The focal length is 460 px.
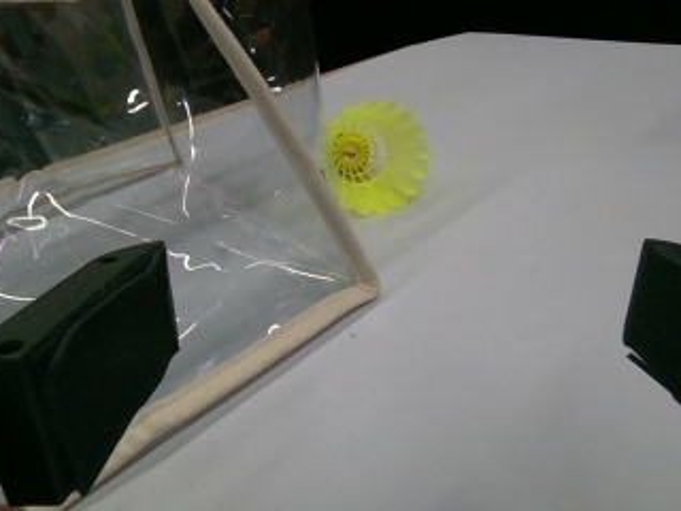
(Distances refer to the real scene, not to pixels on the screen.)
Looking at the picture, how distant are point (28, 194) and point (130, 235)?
4.36 inches

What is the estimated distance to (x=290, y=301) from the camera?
21.7cm

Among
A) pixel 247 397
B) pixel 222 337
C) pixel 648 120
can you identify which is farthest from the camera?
pixel 648 120

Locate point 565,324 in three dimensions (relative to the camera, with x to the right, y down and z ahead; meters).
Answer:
(0.091, 0.028, 0.181)

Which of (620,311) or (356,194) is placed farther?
(356,194)

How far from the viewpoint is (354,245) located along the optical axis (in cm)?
20.5

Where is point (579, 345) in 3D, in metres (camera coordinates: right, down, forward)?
(0.092, 0.035, 0.171)

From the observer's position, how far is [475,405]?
15.7cm

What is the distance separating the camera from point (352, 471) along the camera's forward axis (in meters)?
0.144

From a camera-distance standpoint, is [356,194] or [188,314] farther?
[356,194]

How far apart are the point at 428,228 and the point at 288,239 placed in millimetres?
79

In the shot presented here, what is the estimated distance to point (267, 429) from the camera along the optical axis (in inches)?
6.35

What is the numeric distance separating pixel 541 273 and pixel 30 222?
321mm

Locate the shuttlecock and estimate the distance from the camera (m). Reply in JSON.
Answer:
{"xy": [375, 156], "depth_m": 0.275}

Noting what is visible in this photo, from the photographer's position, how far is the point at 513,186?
0.913ft

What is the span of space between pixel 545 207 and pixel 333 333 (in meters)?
0.145

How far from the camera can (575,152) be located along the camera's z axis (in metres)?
0.307

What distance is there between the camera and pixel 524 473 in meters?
0.135
